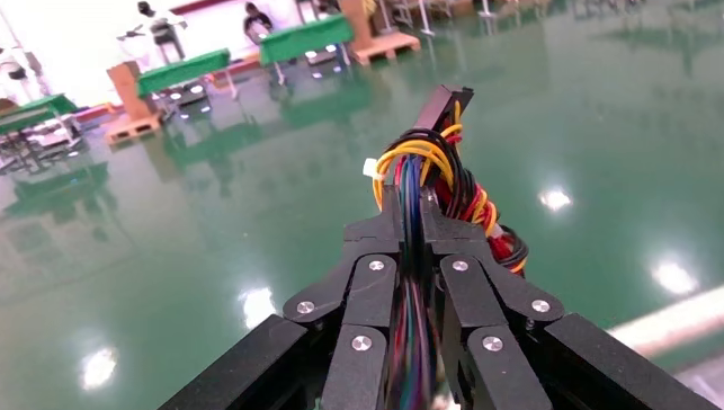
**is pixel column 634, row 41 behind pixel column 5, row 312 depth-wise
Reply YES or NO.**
YES

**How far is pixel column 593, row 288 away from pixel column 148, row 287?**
2.02 m

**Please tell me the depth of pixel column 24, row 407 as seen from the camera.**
1.86 m

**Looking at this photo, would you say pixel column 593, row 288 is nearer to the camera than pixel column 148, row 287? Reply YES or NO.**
YES

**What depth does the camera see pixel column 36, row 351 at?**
2.17 m

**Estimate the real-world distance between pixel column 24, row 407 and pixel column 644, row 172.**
2.84 m

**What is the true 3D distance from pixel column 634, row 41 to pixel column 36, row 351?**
4.97 m

